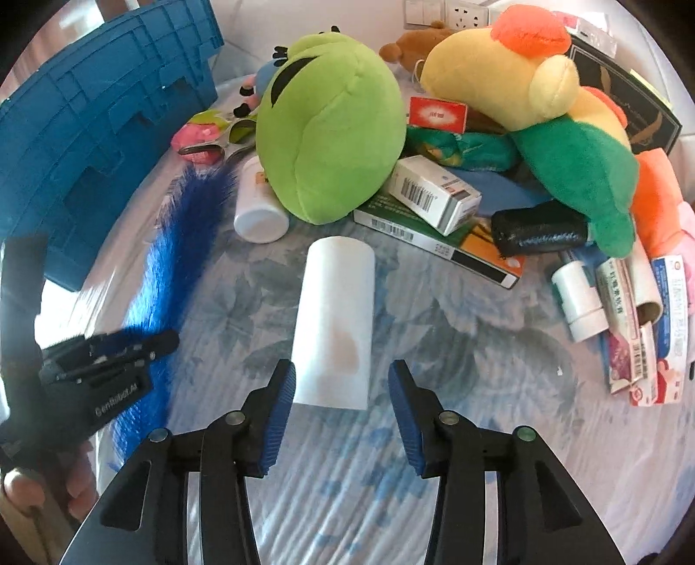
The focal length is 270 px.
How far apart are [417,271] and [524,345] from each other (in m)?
0.094

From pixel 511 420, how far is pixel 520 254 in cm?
10.7

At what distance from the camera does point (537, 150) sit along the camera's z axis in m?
0.123

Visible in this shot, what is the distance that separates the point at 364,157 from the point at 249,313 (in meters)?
0.130

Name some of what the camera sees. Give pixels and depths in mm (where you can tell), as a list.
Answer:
- white paper roll (336, 321): 136 mm
- long flat box (438, 236): 173 mm
- scissors (216, 145): 250 mm
- black roll (538, 233): 136 mm
- small medicine box (434, 193): 155 mm
- blue crate (96, 143)

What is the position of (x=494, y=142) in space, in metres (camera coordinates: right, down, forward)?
(0.108, -0.110, 0.145)

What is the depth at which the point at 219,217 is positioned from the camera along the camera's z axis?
9.06 inches

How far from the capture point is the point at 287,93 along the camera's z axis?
0.357 ft

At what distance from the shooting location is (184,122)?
1.170 ft

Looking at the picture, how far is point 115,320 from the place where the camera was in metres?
0.207

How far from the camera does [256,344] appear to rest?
176 millimetres

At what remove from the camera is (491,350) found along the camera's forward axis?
153 millimetres

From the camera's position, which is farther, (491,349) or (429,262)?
(429,262)

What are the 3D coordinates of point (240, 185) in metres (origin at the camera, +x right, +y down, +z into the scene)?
(-0.082, -0.089, 0.191)

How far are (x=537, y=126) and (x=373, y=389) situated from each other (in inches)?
7.95

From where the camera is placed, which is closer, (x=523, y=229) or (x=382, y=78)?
(x=382, y=78)

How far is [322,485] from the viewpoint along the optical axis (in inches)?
5.23

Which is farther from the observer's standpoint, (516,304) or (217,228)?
(217,228)
